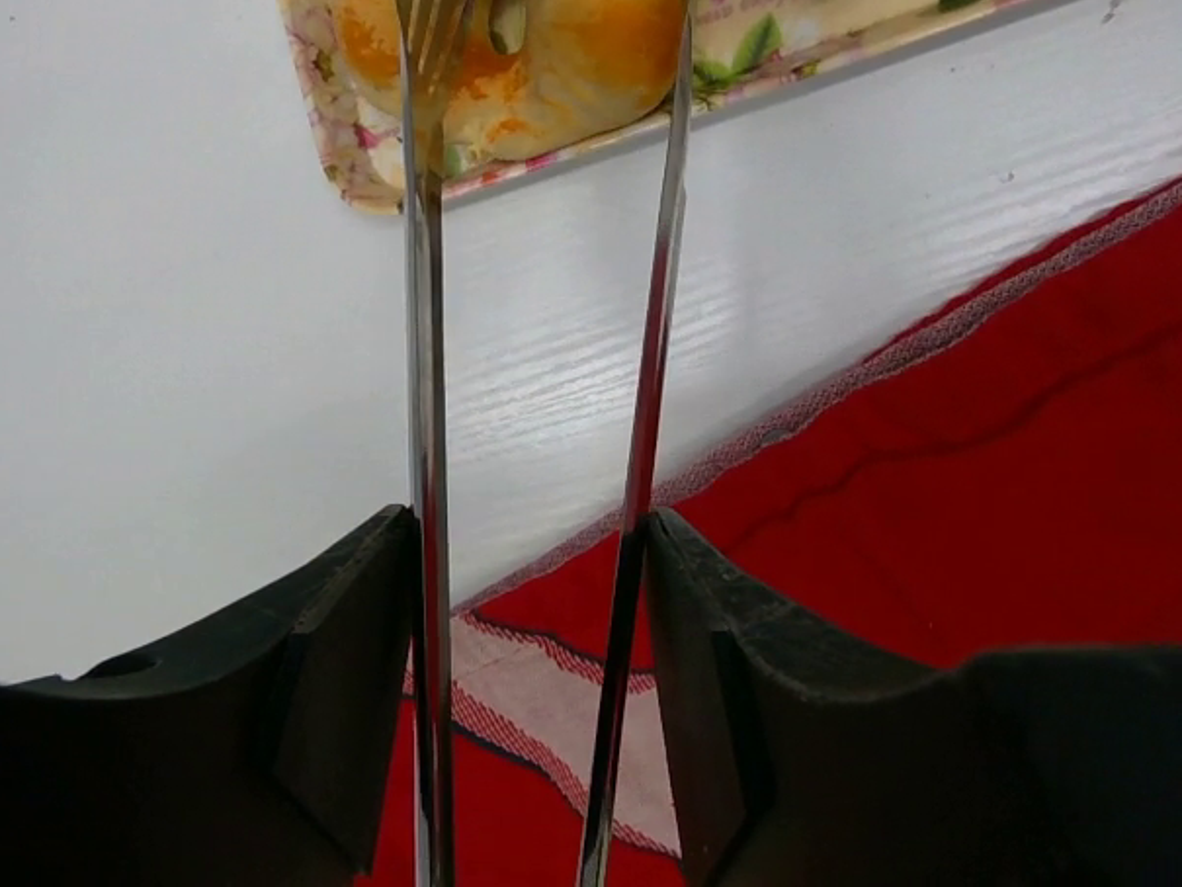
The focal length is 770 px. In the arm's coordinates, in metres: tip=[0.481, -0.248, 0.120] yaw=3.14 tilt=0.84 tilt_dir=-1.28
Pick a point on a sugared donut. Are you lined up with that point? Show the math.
Sugared donut: pixel (571, 45)
Where the gripper would land if it went straight down: (640, 451)
Gap right in the picture ≈ -0.008 m
Gap up in the picture ≈ 0.108 m
Picture right, in the arm's axes = (cos(yaw), sin(yaw)) = (cos(3.14), sin(3.14)) = (-1.000, 0.002)
Picture up, in the arm's axes = (-sin(yaw), cos(yaw)) = (-0.002, -1.000)
Move = gap right · picture right + gap up · picture up = -0.008 · (-1.000, 0.002) + 0.108 · (-0.002, -1.000) = (0.008, -0.108) m
Target = tip + move = (0.481, -0.248) + (0.008, -0.108) = (0.489, -0.356) m
Distance to move = √(0.008² + (-0.108)²) = 0.108 m
Lined up (within 0.02 m)? 0.108 ≥ 0.02, so no
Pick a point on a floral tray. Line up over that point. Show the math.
Floral tray: pixel (776, 22)
Where the gripper would land if it went straight down: (640, 451)
Gap right in the picture ≈ 0.040 m
Gap up in the picture ≈ 0.121 m
Picture right, in the arm's axes = (cos(yaw), sin(yaw)) = (cos(3.14), sin(3.14)) = (-1.000, 0.002)
Picture up, in the arm's axes = (-sin(yaw), cos(yaw)) = (-0.002, -1.000)
Move = gap right · picture right + gap up · picture up = 0.040 · (-1.000, 0.002) + 0.121 · (-0.002, -1.000) = (-0.040, -0.121) m
Target = tip + move = (0.481, -0.248) + (-0.040, -0.121) = (0.441, -0.369) m
Distance to move = √((-0.040)² + (-0.121)²) = 0.127 m
Already lined up (within 0.02 m)? 0.127 ≥ 0.02, so no
